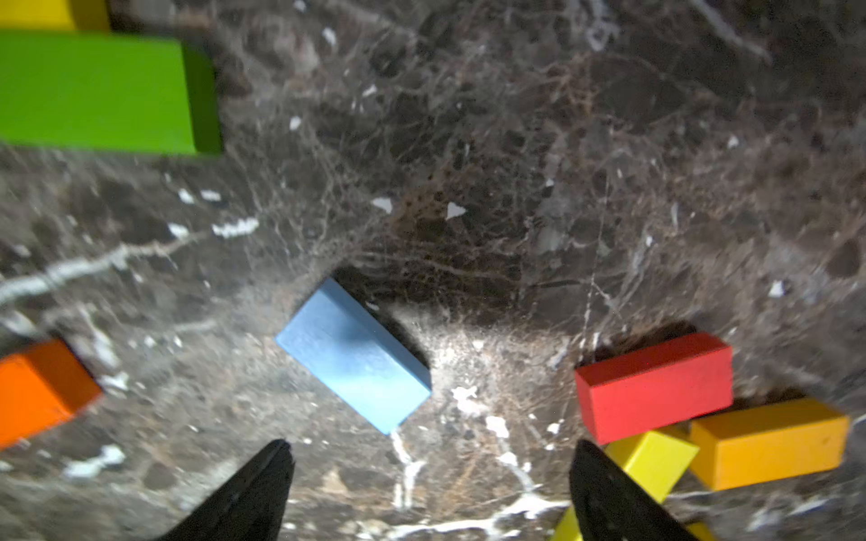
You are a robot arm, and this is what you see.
Tell me the gap between the fingertips and the long yellow block at x=783, y=440. In centimeters, please.
about 17.3 centimeters
What's nearer the fingertips, the green block at x=91, y=91 or the light blue block at x=335, y=339?
the light blue block
